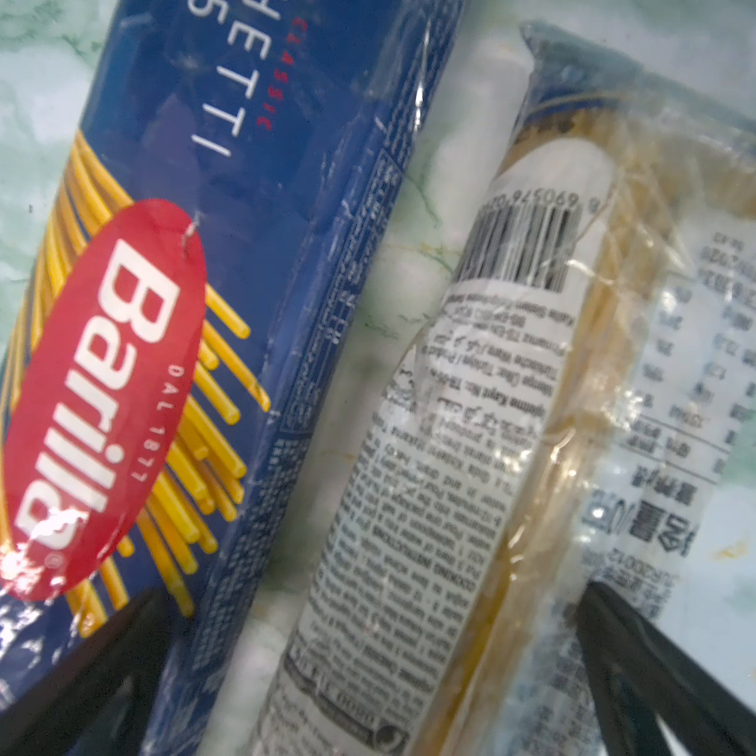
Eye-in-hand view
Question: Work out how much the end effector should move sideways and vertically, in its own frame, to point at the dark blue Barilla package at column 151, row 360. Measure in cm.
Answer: 4.4 centimeters to the left, then 5.0 centimeters up

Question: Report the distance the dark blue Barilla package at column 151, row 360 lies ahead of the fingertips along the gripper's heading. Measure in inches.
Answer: 0.7 inches

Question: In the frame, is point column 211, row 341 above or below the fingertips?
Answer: above

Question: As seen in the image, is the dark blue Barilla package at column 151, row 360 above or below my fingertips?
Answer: above

